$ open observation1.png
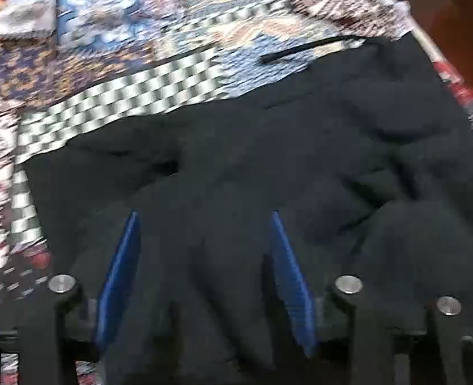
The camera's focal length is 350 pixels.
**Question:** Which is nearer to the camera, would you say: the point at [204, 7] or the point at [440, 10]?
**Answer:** the point at [204, 7]

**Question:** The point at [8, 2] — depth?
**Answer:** 38.3 centimeters

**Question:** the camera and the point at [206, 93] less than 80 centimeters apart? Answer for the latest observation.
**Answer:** yep

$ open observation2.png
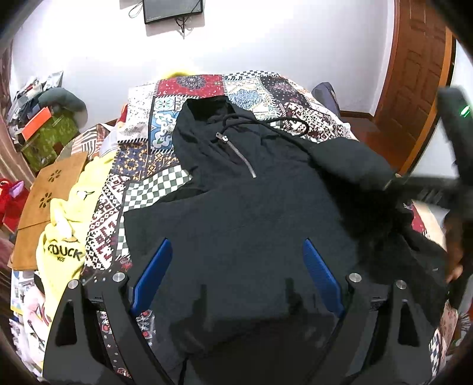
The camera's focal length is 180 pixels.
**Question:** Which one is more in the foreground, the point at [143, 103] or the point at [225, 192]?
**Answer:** the point at [225, 192]

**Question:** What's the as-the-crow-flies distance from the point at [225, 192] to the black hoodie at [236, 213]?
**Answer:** 4.6 centimeters

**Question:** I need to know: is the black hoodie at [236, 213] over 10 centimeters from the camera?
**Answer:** yep

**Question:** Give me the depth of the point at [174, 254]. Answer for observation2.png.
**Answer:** 22.8 centimeters

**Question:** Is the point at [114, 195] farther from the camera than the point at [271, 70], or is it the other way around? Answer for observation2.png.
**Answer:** the point at [271, 70]

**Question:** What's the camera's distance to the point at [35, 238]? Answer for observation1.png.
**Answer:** 30.1 centimeters

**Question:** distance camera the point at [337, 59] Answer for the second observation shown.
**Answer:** 113.0 centimeters

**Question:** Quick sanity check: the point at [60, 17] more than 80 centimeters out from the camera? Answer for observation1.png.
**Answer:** nope

